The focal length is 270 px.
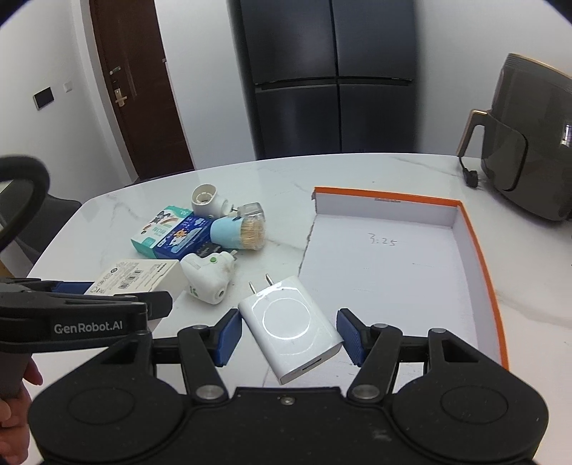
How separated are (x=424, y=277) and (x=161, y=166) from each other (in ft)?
8.231

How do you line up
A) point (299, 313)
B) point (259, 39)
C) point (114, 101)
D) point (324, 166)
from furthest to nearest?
point (114, 101) → point (259, 39) → point (324, 166) → point (299, 313)

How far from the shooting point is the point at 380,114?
3.804 feet

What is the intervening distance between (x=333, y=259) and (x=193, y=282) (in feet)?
0.571

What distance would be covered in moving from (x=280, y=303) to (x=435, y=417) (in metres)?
0.094

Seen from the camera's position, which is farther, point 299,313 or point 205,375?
point 299,313

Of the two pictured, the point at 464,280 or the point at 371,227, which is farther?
the point at 371,227

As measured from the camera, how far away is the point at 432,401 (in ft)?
0.157

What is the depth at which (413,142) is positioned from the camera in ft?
4.106

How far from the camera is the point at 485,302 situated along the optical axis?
0.740ft

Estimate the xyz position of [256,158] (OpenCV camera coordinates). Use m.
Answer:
(-0.166, -0.484, 1.328)

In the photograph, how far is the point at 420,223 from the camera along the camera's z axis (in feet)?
1.209

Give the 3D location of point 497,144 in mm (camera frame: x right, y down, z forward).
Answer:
(395, -202, 360)

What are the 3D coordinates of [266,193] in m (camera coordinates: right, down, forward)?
(-0.040, -0.106, 0.484)

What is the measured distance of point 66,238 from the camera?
0.492 metres

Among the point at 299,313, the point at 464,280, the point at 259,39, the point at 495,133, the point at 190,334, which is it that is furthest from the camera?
the point at 259,39

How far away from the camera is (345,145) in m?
1.288

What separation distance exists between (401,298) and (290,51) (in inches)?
46.80

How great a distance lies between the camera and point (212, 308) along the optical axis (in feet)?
1.005

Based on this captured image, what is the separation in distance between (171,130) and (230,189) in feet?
6.386

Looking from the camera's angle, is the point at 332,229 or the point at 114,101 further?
the point at 114,101

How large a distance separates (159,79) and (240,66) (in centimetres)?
118.4

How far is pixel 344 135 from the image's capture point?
1252mm
